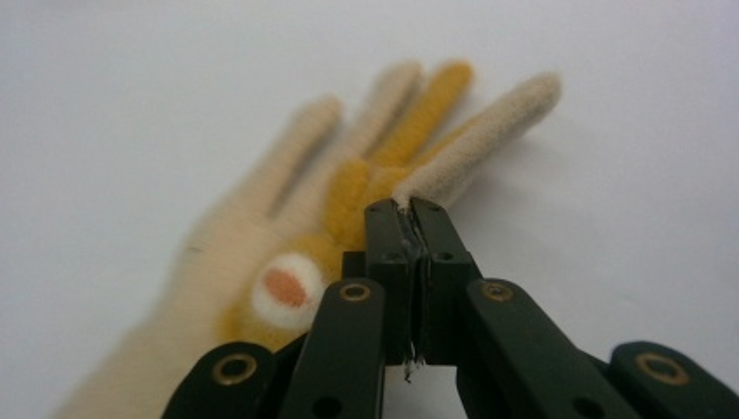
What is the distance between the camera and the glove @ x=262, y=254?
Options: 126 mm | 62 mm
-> 126 mm
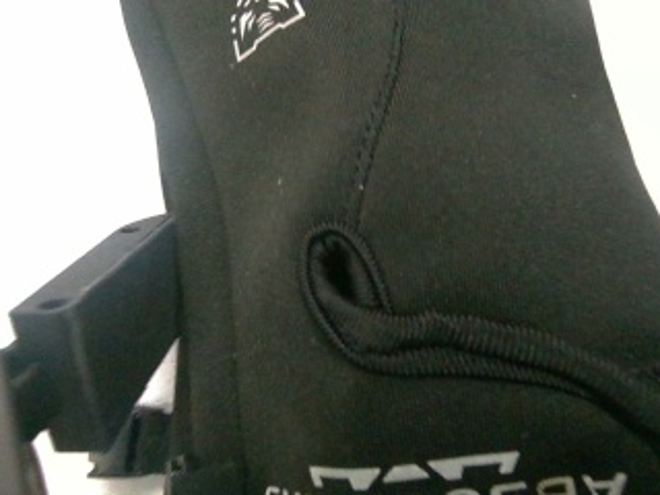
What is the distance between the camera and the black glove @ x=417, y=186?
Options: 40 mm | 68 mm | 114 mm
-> 68 mm
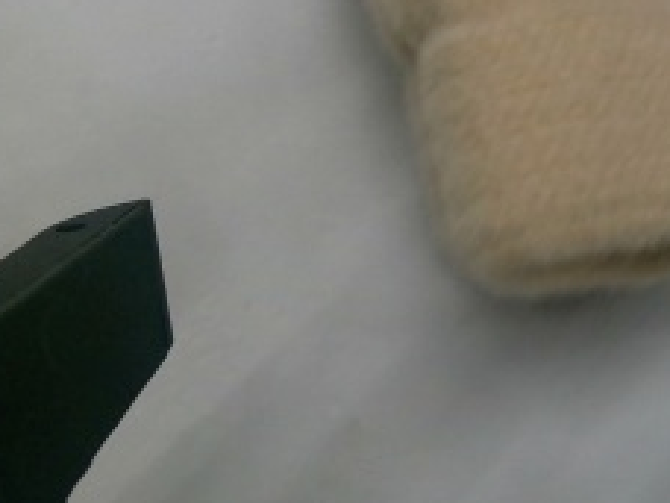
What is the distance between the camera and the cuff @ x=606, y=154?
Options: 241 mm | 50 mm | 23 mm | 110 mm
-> 110 mm
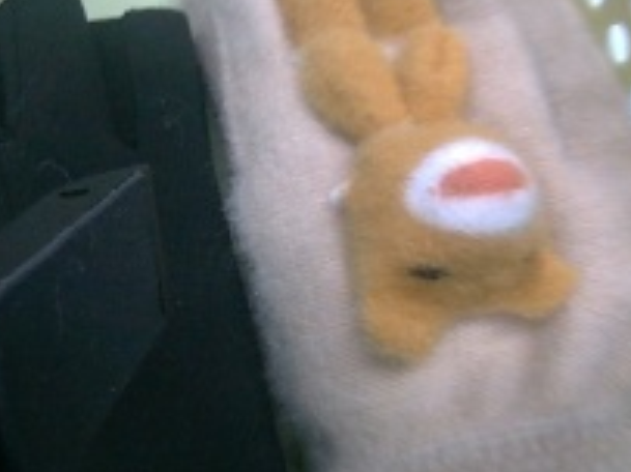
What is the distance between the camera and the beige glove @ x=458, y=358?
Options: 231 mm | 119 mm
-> 119 mm
